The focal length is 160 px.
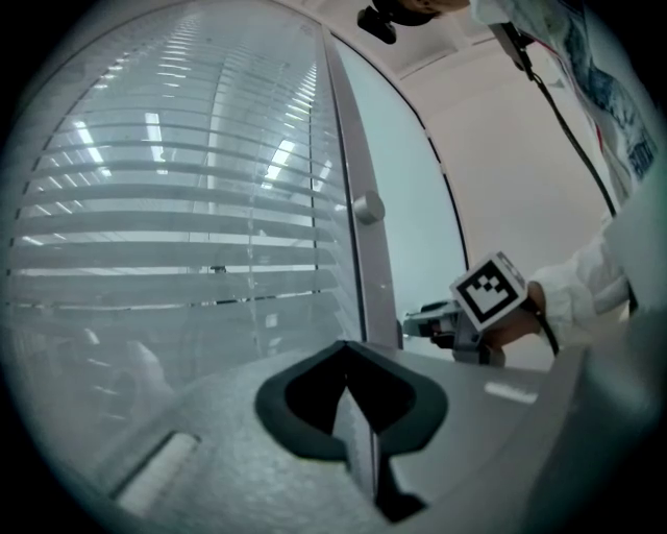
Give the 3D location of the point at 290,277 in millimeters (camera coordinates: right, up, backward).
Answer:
(-38, -11, -120)

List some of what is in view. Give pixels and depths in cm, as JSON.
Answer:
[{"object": "round knob", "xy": [366, 209], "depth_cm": 13.9}]

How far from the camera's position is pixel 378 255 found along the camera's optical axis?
149 mm

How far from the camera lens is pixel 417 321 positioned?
19.8 cm

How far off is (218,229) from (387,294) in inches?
6.21

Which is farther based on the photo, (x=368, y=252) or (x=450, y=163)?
(x=450, y=163)

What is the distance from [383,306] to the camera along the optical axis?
14.5cm

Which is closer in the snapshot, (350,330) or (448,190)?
(350,330)

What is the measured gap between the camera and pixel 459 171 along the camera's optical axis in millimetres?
869

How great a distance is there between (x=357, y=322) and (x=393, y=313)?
0.041 metres

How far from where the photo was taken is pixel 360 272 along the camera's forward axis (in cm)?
13.8

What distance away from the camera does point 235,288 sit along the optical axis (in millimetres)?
103

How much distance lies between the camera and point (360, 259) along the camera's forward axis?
0.139 m

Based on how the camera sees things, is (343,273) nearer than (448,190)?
Yes

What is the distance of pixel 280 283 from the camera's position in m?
0.117

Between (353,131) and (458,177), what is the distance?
118.4cm

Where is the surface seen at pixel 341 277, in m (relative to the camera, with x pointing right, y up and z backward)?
(0.003, -0.012, -0.138)
